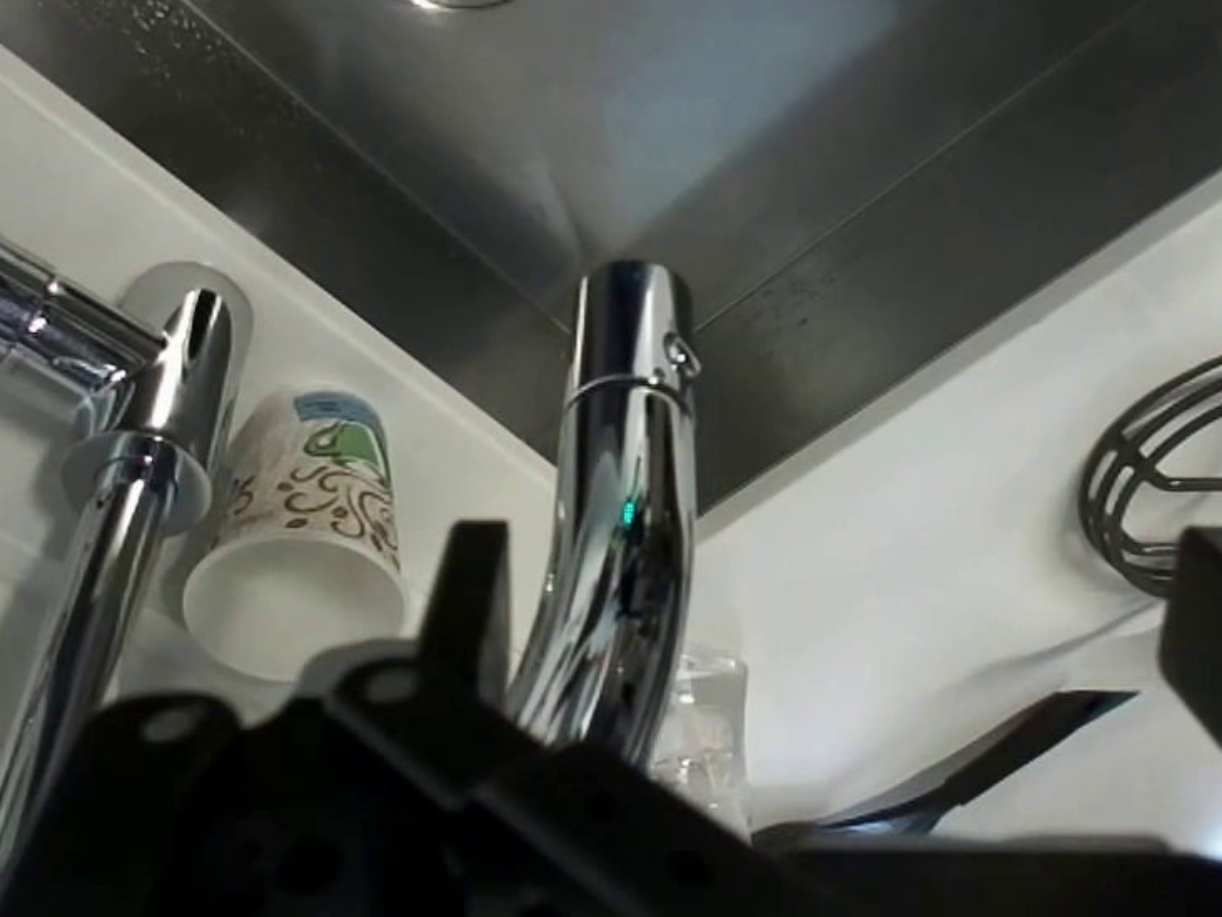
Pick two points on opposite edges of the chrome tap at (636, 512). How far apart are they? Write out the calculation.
Real size: about 2.8 cm
Opposite edges: (555, 498), (693, 523)
Apparent size = sqrt((693 - 555)^2 + (523 - 498)^2) = 140 px
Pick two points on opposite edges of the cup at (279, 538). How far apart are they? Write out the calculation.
Real size: about 7.2 cm
Opposite edges: (210, 547), (394, 524)
Apparent size = sqrt((394 - 210)^2 + (547 - 524)^2) = 185 px
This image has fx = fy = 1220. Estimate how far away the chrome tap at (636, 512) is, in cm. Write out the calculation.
Distance from the camera = focal length * real size / apparent size = 1220 * 2.8 / 140 = 24.4 cm
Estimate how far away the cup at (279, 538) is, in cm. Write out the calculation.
Distance from the camera = focal length * real size / apparent size = 1220 * 7.2 / 185 = 47.5 cm
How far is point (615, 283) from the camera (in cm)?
28.1
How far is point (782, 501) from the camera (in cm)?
67.2
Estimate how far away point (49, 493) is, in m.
0.48
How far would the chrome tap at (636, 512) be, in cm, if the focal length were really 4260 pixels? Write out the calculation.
Distance from the camera = focal length * real size / apparent size = 4260 * 2.8 / 140 = 85.2 cm
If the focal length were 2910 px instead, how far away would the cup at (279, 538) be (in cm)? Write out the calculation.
Distance from the camera = focal length * real size / apparent size = 2910 * 7.2 / 185 = 113.3 cm
